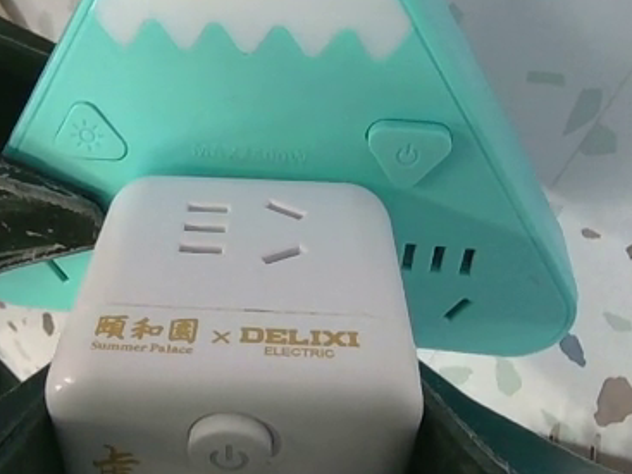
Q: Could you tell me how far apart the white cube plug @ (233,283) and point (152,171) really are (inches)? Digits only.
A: 1.7
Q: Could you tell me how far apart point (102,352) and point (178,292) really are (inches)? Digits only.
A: 0.6
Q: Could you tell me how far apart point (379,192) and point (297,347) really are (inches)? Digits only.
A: 2.1
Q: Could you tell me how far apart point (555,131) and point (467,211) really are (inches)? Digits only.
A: 3.1
